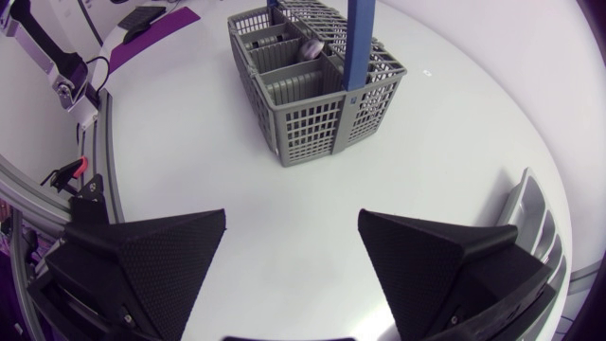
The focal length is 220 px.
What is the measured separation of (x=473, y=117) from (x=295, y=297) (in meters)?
0.44

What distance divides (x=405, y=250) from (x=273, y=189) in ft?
0.69

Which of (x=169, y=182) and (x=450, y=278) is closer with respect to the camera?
(x=450, y=278)

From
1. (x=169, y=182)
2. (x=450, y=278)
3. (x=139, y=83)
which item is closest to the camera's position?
(x=450, y=278)

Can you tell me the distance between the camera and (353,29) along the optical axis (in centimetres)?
13.1

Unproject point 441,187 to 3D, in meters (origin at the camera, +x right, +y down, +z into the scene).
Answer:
(0.209, 0.039, 0.252)

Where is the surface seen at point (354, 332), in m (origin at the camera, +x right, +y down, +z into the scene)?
(0.067, 0.193, 0.175)

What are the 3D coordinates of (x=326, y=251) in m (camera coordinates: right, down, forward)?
(0.036, 0.103, 0.224)

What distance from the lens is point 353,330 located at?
17.7 centimetres

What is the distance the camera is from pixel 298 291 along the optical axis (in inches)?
8.02

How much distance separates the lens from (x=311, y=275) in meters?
0.21

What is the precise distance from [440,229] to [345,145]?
8.61 inches

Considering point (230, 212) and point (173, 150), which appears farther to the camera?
point (173, 150)

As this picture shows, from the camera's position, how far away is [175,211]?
24.9 centimetres

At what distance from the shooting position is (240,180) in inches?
10.57

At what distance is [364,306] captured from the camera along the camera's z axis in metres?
0.19

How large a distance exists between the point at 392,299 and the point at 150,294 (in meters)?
0.09

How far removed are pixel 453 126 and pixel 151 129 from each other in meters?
0.53

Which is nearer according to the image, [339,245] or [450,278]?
[450,278]

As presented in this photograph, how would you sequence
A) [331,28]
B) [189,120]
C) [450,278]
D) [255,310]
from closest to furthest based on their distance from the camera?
1. [450,278]
2. [255,310]
3. [331,28]
4. [189,120]

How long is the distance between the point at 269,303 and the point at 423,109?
1.220 ft

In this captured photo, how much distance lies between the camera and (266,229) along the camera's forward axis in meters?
0.24

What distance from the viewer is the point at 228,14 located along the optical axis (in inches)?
20.44
